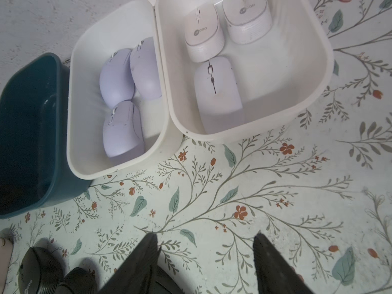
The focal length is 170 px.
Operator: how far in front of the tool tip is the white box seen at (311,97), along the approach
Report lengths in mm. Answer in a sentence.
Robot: The gripper's remaining advance to be level with the white box seen at (311,97) is 86 mm.
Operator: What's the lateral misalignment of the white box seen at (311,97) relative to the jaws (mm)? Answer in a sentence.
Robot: The lateral move that lines the hand up with the white box seen at (311,97) is 91 mm to the right.
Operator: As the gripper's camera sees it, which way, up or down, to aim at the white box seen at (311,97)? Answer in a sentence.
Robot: To be aimed dead at the white box seen at (311,97), I should move in my camera view up.
